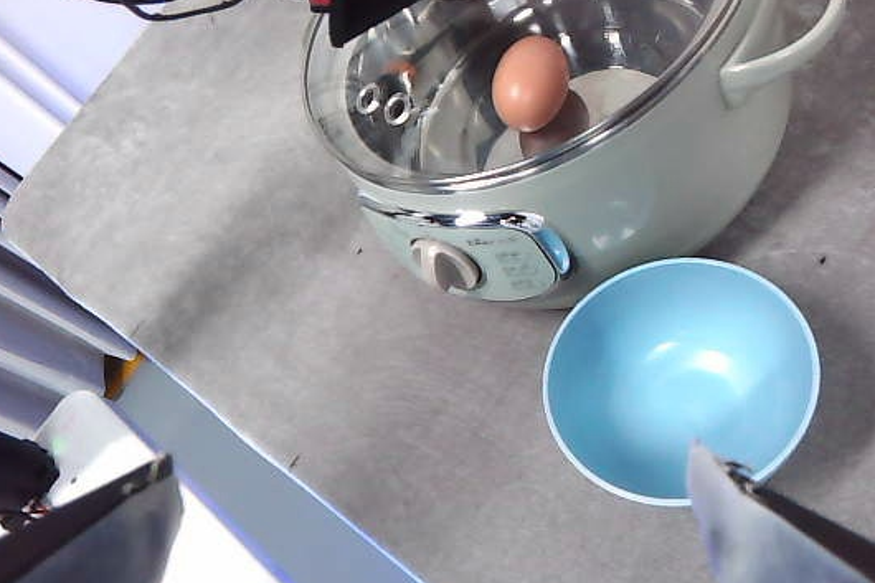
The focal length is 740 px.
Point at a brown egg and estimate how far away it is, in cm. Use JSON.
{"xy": [530, 85], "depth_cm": 41.8}
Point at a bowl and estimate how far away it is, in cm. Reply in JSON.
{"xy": [684, 350], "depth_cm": 38.5}
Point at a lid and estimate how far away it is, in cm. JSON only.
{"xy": [398, 101], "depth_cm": 43.6}
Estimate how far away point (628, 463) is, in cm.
36.4
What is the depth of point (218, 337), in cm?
56.6
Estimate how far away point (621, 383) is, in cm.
39.1
